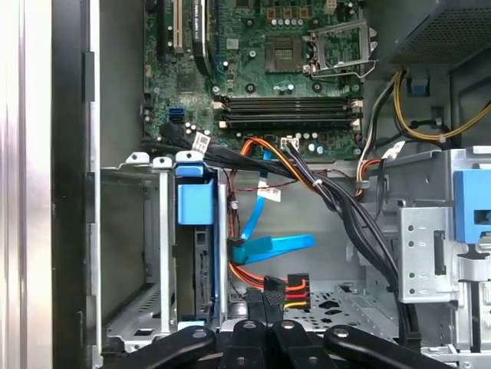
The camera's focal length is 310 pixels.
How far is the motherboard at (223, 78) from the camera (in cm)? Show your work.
Real span ≈ 24.0 cm
Edges: (145, 77), (360, 81)
Span in pixels = √((360 − 145)² + (81 − 77)²) = 215 px
Depth = focal length × real span ÷ span in pixels = 310 × 24.0 ÷ 215 = 34.6 cm
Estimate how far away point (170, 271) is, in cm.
20.2
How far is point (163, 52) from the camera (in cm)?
33.8
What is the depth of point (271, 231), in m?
0.35
